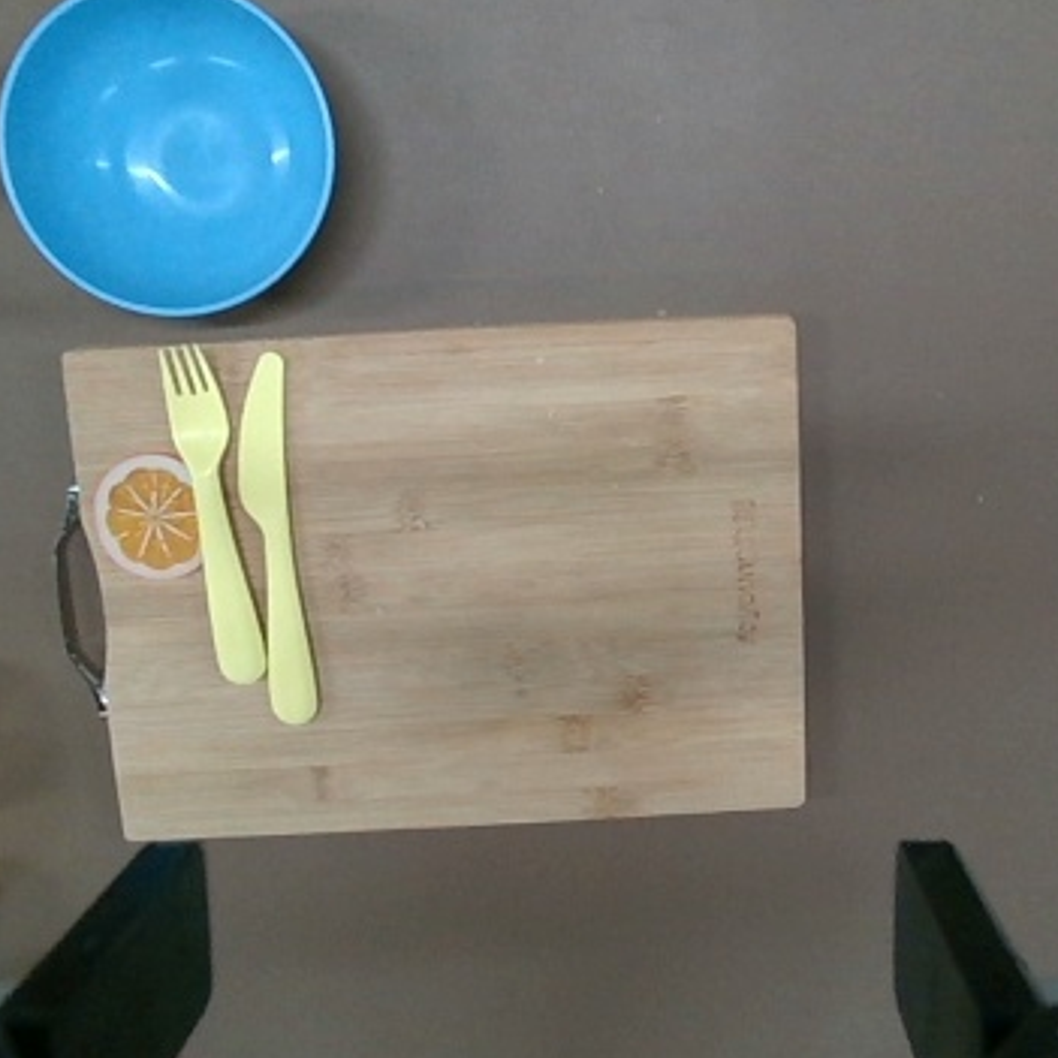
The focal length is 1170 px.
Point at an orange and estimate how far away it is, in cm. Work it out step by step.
Position in the image: (146, 501)
Endpoints: (146, 456), (146, 577)
Size in the image = 577 - 456 = 121 px
Physical size ≈ 5.6 cm
Depth = focal length · physical size / size in the image = 1170 · 5.6 / 121 = 54.1 cm
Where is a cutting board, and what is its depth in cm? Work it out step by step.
Position in the image: (547, 516)
Endpoints: (103, 594), (801, 562)
Size in the image = √((801 - 103)² + (594 - 562)²) = 699 px
Physical size ≈ 32.3 cm
Depth = focal length · physical size / size in the image = 1170 · 32.3 / 699 = 54.1 cm
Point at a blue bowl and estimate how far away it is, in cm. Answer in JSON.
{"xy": [167, 149], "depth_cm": 50.3}
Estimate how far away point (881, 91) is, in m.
0.523
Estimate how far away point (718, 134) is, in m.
0.524
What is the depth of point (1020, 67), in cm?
52.3
